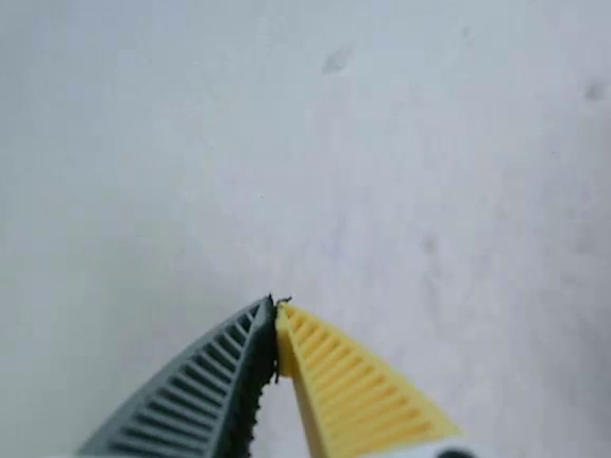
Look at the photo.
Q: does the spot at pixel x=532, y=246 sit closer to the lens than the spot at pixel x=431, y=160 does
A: yes
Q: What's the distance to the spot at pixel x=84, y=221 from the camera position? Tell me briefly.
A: Somewhere near 25.9 centimeters.
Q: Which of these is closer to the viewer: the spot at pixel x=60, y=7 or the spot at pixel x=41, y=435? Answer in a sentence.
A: The nearer one is the spot at pixel x=41, y=435.
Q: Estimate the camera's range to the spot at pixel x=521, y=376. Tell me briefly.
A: Somewhere near 18.7 centimeters.
